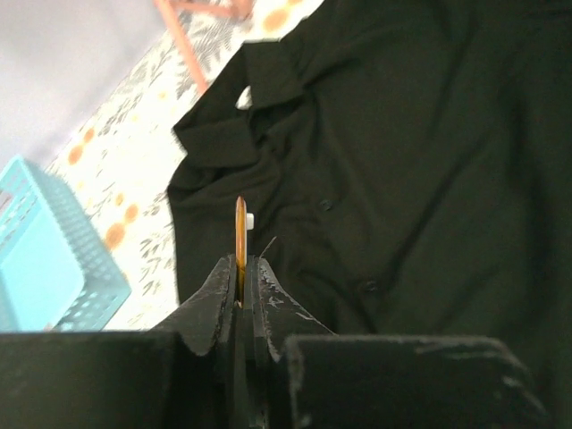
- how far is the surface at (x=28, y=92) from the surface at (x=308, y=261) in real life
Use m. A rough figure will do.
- Approx. 0.53 metres.
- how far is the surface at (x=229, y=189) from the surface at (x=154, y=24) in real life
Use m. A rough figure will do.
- Approx. 0.37 metres.
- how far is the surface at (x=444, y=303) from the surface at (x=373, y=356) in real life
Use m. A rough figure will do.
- Approx. 0.30 metres.
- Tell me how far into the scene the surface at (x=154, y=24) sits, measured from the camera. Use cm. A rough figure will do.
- Approx. 61 centimetres.
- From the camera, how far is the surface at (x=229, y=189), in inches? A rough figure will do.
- Approx. 16 inches.
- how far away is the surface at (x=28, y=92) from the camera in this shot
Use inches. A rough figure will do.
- Approx. 22 inches.
